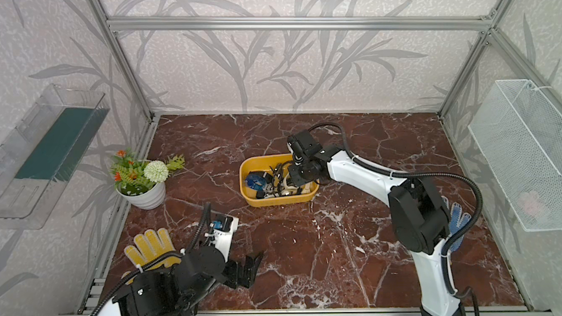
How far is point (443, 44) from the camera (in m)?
1.048
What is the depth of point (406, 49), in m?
1.065
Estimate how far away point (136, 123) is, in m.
1.204
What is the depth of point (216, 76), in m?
1.139
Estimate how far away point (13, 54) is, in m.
0.654
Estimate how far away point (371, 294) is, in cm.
81.2
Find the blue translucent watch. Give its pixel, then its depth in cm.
(257, 180), 97.4 cm
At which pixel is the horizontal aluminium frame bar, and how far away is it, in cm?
(115, 23), 94.7 cm
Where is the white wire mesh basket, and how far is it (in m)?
(538, 178), 0.799 m
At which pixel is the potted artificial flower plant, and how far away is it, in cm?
(142, 185), 90.1 cm
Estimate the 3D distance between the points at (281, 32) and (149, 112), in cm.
62.5
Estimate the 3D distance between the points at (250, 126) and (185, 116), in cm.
27.3
